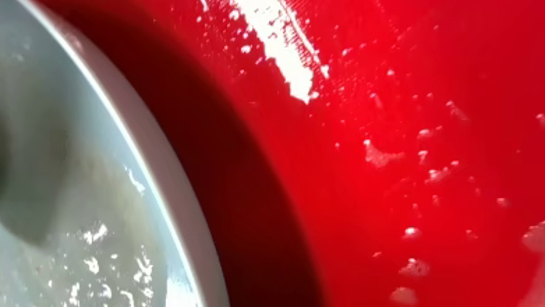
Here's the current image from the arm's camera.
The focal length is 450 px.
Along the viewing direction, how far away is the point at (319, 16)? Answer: approx. 8 cm
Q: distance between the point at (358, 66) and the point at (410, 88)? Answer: approx. 1 cm
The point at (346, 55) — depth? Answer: approx. 8 cm
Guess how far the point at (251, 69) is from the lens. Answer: approx. 9 cm
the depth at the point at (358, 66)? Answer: approx. 8 cm
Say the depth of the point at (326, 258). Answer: approx. 8 cm
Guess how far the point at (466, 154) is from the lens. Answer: approx. 7 cm
